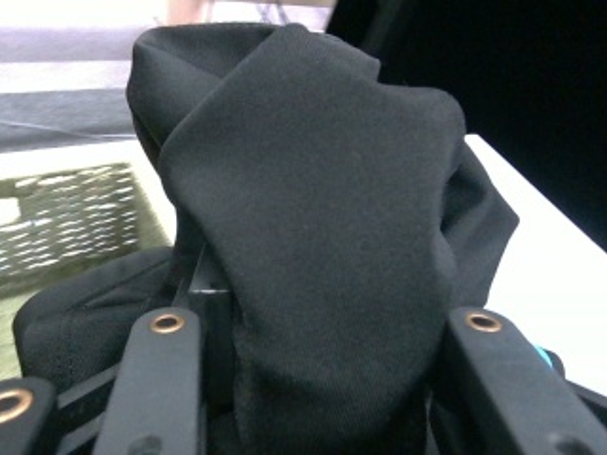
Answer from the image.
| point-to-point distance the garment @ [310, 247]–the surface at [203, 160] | 2.7 centimetres |
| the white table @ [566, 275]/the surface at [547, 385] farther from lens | The white table @ [566, 275] |
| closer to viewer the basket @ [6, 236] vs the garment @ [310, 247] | The garment |
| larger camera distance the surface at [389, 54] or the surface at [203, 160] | The surface at [389, 54] |
